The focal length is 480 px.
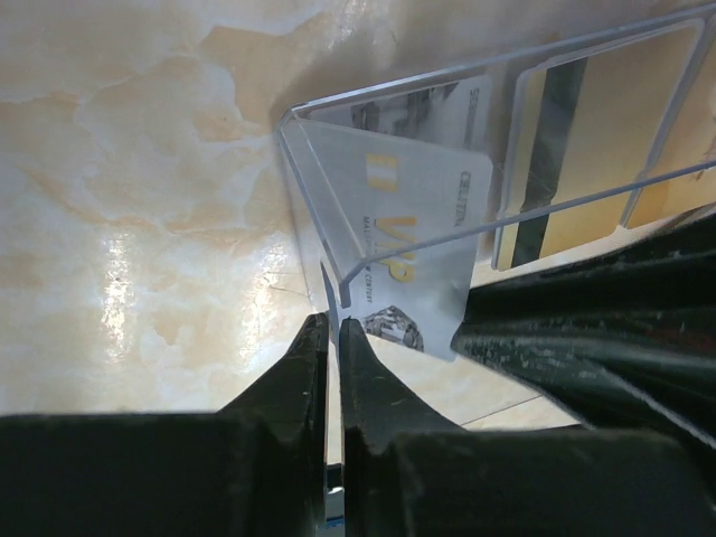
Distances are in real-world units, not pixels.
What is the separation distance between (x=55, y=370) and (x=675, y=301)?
19.5cm

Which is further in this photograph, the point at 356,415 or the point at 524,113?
the point at 524,113

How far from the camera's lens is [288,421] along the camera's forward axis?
72mm

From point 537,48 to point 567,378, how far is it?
3.77 inches

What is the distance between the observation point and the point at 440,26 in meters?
0.129

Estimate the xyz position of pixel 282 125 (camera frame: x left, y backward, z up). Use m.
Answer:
(0.021, -0.133, 0.039)

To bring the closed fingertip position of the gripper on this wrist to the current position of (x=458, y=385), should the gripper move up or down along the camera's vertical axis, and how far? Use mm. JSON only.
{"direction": "down", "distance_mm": 51}

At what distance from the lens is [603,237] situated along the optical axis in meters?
0.221

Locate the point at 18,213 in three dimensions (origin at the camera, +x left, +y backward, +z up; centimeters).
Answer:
(9.1, -12.4, 1.5)

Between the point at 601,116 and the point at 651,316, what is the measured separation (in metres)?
0.089

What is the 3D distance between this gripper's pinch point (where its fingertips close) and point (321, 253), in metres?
0.036

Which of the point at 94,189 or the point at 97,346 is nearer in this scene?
the point at 94,189

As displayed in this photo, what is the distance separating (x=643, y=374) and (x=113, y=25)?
148 millimetres

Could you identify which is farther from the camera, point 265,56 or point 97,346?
point 97,346

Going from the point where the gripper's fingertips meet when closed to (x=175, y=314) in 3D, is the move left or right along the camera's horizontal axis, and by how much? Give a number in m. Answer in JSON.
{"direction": "left", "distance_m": 0.058}

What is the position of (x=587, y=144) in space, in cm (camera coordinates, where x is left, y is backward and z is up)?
(-8.4, -18.0, 4.5)

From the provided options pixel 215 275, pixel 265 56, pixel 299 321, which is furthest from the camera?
pixel 299 321

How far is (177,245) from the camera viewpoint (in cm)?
15.0

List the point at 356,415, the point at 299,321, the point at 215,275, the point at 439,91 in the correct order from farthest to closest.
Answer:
the point at 299,321, the point at 215,275, the point at 439,91, the point at 356,415

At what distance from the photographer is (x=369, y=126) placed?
0.142m

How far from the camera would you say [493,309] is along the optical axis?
0.147 metres

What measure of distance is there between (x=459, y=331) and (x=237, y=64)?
0.096 m

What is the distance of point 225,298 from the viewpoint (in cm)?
17.3

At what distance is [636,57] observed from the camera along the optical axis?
15.9cm

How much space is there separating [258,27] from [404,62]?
4.1cm

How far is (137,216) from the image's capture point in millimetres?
137

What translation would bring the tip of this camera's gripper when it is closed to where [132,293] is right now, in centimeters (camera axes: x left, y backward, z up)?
(6.8, -0.8, 1.1)
